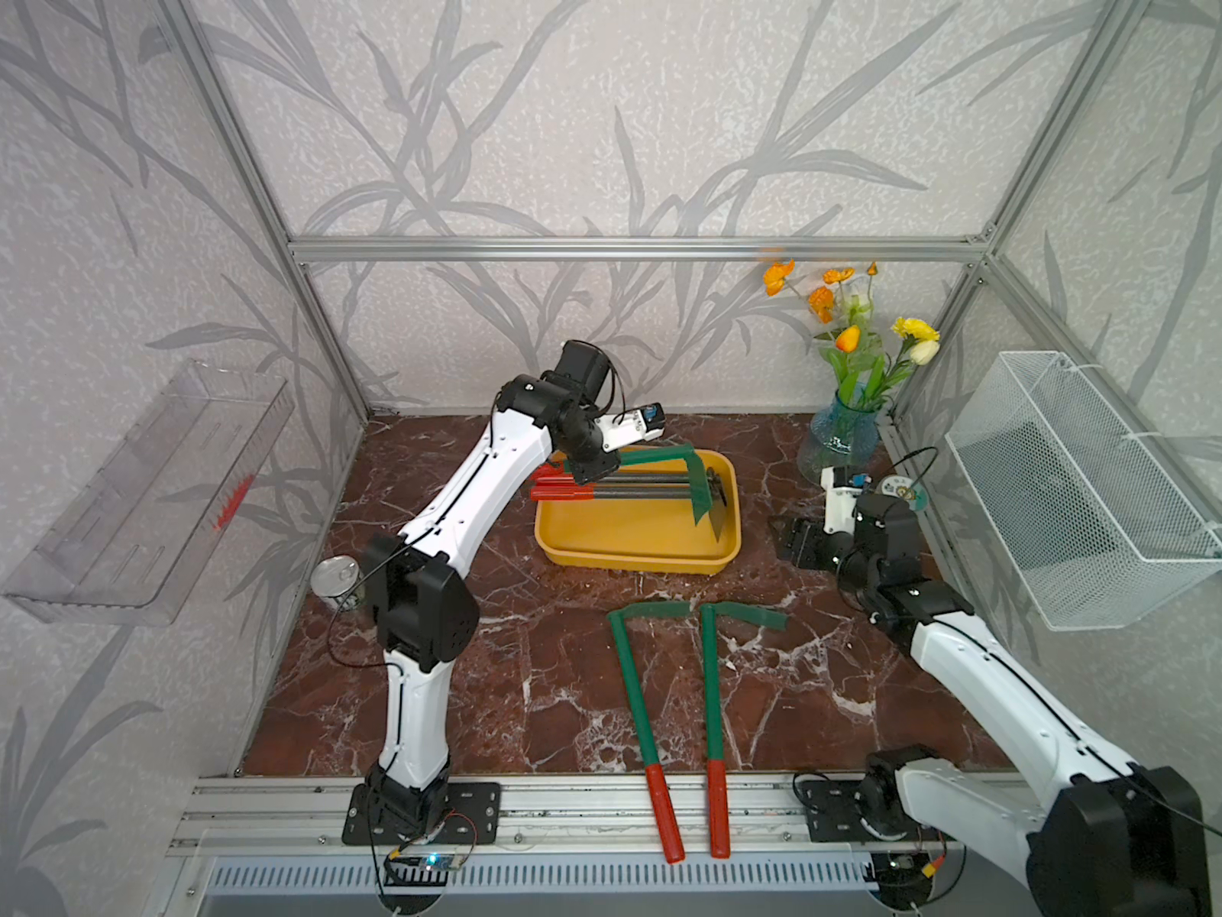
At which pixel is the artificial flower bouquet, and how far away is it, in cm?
(865, 368), 95.8 cm
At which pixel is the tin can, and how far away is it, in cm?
(337, 579), 91.9 cm
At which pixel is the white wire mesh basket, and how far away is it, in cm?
(1116, 550), 60.8 cm
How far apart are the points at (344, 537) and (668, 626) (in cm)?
60.8
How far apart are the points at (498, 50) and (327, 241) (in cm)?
41.7
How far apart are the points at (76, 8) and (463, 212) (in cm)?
47.6
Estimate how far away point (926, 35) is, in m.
0.756
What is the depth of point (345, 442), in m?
1.225
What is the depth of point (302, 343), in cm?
104.7
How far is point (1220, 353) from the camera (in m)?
0.626
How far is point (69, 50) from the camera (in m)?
0.596
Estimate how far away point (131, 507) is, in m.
0.678
